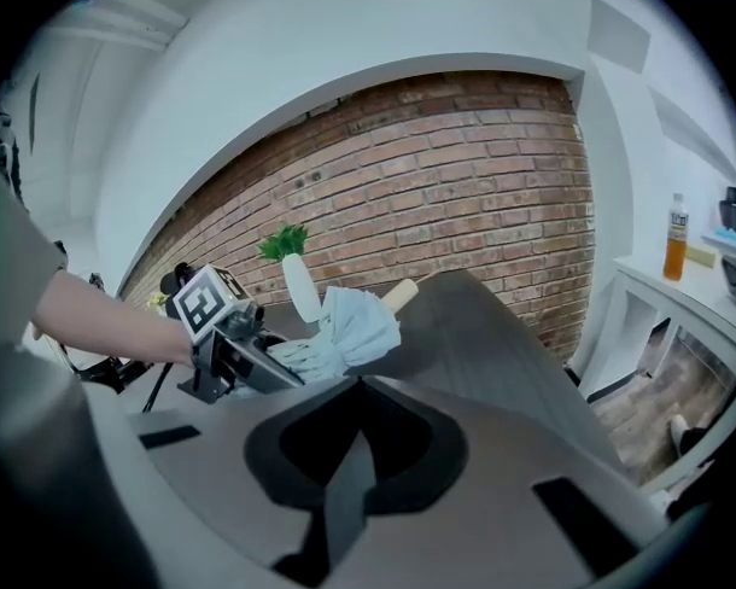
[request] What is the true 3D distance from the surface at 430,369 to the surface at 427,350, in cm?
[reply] about 4.6cm
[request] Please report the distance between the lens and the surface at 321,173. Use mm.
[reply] about 561mm
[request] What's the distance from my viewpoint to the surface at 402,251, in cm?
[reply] about 62.4cm
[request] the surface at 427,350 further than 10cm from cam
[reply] yes
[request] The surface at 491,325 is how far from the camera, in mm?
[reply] about 309mm
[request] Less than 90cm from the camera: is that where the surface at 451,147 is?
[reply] yes
